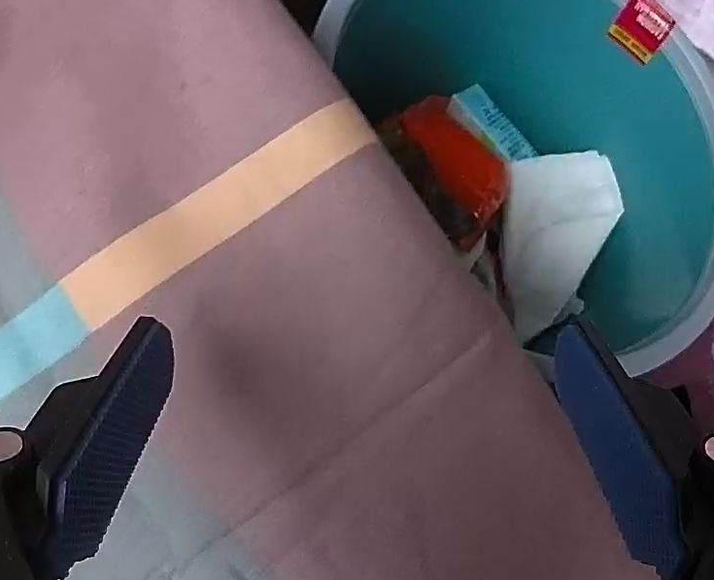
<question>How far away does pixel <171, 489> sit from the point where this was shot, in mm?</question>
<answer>134 mm</answer>
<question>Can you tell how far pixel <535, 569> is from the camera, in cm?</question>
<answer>15.1 cm</answer>
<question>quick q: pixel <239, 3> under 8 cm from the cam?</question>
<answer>No</answer>
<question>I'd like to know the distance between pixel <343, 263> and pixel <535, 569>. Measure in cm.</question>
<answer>10.3 cm</answer>
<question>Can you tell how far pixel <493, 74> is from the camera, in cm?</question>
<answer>37.7 cm</answer>
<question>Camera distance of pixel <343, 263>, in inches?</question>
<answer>6.0 in</answer>
